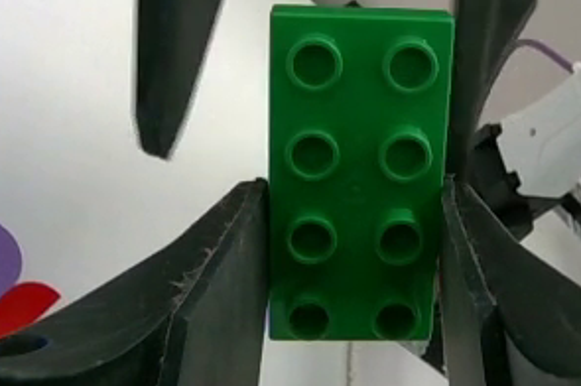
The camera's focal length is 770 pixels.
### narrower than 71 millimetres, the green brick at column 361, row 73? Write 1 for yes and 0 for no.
1

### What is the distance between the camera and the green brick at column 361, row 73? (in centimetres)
It's about 13.4 centimetres away.

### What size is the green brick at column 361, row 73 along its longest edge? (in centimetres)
Around 6.1 centimetres long.

